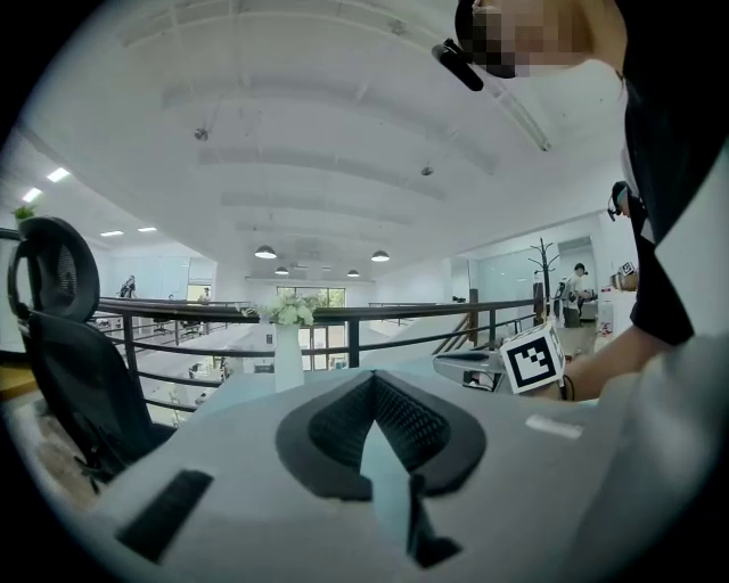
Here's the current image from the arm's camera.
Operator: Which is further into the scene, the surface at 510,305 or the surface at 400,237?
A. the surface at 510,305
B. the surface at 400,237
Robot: B. the surface at 400,237
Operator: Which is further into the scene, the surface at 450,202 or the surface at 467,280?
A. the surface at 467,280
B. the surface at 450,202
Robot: A. the surface at 467,280
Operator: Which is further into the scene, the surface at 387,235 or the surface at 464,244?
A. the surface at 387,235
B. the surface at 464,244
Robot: A. the surface at 387,235
